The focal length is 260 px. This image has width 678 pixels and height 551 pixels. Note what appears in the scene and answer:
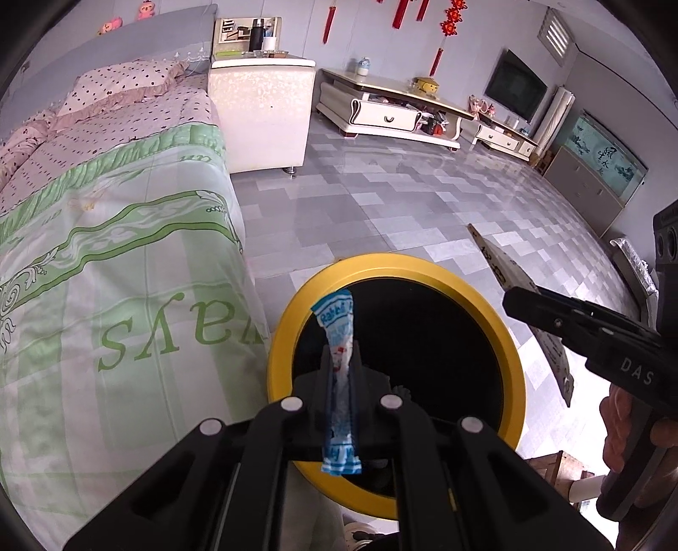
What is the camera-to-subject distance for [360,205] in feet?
3.893

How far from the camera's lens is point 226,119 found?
84.1 cm

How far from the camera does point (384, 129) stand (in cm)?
170.2

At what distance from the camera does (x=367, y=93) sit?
4.698ft

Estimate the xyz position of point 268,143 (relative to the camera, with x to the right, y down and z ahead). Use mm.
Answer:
(-324, -665, 1033)

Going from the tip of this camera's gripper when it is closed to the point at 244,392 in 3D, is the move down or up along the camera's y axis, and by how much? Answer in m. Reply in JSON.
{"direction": "down", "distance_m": 0.055}

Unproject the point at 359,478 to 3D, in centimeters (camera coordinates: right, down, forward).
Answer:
(1.6, 15.3, 16.9)

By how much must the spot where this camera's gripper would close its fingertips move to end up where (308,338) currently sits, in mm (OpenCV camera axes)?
(-27, 10, 100)

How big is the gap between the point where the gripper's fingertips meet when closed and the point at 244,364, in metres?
0.131

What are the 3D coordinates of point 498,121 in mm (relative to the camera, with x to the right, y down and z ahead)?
(2212, -2329, 2557)

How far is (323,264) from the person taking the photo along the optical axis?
0.922m

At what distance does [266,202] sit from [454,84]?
2.765 metres

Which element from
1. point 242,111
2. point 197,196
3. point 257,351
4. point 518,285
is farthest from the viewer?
point 242,111

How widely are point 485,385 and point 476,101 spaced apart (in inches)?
140.42

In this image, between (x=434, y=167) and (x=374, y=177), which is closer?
(x=374, y=177)

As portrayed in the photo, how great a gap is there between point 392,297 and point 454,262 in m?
0.917

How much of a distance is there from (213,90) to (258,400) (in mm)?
1104

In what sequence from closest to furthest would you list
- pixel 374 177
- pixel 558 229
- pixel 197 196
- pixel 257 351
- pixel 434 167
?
1. pixel 257 351
2. pixel 197 196
3. pixel 374 177
4. pixel 434 167
5. pixel 558 229

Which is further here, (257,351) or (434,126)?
(434,126)

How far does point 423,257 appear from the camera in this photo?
1059 mm

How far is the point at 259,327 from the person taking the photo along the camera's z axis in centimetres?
28.0

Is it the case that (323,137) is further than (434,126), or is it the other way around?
(434,126)

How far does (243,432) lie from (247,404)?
14.4 cm

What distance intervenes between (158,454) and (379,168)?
5.422 feet

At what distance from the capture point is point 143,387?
16.9 cm

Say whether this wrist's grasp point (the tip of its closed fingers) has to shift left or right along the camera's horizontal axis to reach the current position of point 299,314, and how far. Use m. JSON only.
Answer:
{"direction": "left", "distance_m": 0.034}

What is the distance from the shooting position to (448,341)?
1.016ft
